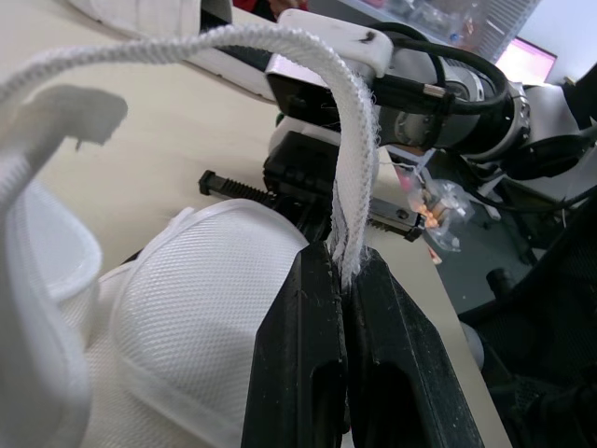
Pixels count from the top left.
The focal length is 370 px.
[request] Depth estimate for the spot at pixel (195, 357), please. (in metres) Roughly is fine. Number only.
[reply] 0.10
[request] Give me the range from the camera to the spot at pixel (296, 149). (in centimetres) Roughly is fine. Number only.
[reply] 18
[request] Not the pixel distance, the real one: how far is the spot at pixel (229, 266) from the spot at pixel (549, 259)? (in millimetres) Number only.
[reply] 554
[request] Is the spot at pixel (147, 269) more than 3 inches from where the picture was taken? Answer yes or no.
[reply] Yes.
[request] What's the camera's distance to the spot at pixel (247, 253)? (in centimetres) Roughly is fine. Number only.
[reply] 14
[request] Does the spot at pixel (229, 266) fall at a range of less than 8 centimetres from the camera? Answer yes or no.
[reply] No.
